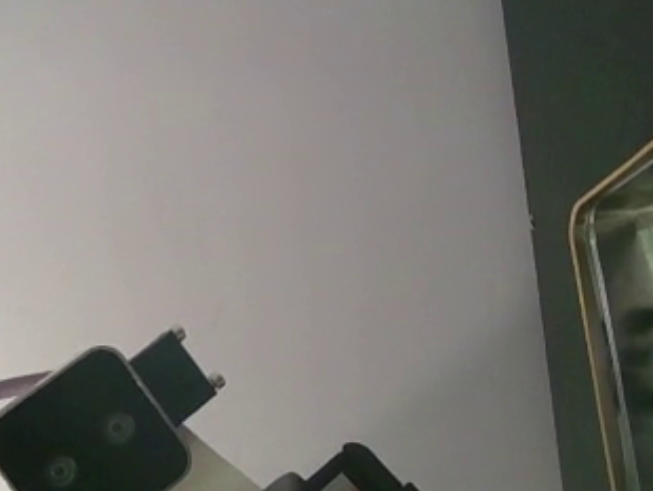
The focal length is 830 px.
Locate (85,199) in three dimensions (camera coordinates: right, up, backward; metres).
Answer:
(-0.226, 0.044, -0.759)

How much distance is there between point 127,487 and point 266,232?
1.869ft

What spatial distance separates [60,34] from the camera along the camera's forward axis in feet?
2.552

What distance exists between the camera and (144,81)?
779 mm

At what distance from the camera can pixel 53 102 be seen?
76.9 cm

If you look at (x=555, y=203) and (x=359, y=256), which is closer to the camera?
(x=555, y=203)

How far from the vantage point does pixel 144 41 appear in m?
0.784

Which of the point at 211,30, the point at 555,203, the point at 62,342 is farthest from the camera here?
the point at 211,30

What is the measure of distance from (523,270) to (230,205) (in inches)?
10.88

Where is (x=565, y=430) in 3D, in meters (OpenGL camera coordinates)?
(0.187, -0.147, -0.666)

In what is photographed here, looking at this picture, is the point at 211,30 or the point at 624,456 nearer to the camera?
the point at 624,456

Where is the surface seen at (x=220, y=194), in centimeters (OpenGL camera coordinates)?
(-10.0, 4.7, -77.0)

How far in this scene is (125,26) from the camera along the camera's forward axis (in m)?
0.784

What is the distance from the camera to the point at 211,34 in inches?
31.10

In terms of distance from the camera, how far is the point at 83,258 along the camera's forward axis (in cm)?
75.1

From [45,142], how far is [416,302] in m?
0.378

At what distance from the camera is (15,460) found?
198 mm

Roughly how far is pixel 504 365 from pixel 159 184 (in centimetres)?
35.9

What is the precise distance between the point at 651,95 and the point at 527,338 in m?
0.324

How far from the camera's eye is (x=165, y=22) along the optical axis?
78.8 centimetres

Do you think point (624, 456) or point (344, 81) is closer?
point (624, 456)

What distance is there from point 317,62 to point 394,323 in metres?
0.256

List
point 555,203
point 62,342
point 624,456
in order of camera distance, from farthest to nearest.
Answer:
point 62,342, point 555,203, point 624,456
